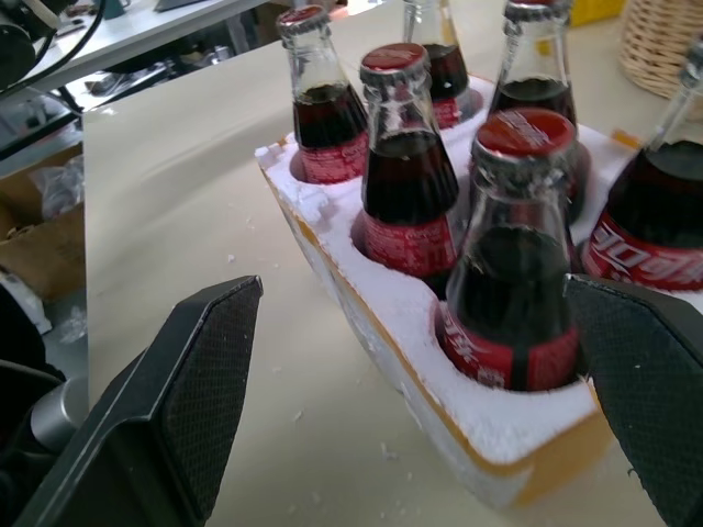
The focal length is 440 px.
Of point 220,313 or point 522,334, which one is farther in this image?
point 522,334

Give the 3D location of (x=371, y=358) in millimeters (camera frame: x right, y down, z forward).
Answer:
(17, 61, 281)

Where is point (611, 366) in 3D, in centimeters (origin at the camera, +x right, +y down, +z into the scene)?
(5.2, 2.0, 8.4)

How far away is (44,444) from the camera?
14.86 inches

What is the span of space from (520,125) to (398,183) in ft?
0.23

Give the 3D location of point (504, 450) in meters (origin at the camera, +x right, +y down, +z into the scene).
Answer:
(0.052, 0.061, 0.141)

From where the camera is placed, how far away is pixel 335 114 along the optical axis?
0.25 m

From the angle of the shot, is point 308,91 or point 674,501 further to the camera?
point 308,91

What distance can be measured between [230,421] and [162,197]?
1.500 ft

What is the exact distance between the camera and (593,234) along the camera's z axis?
0.18 m

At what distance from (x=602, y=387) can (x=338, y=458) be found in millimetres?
191

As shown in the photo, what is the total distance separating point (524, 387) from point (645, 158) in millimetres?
95

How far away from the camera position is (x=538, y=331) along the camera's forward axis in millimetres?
143

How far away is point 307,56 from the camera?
0.774 feet

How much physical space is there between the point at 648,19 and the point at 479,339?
0.41 metres

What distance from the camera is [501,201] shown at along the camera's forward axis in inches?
5.04

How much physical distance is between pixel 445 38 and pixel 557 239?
0.20 m

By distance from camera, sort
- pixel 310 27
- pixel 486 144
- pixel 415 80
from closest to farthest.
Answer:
pixel 486 144 < pixel 415 80 < pixel 310 27

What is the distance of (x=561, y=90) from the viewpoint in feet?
0.70

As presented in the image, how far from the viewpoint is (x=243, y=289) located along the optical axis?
0.09 m

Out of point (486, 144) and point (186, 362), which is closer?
point (186, 362)

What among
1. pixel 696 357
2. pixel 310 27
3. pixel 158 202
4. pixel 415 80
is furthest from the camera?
pixel 158 202

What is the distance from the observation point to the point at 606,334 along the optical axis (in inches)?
3.37
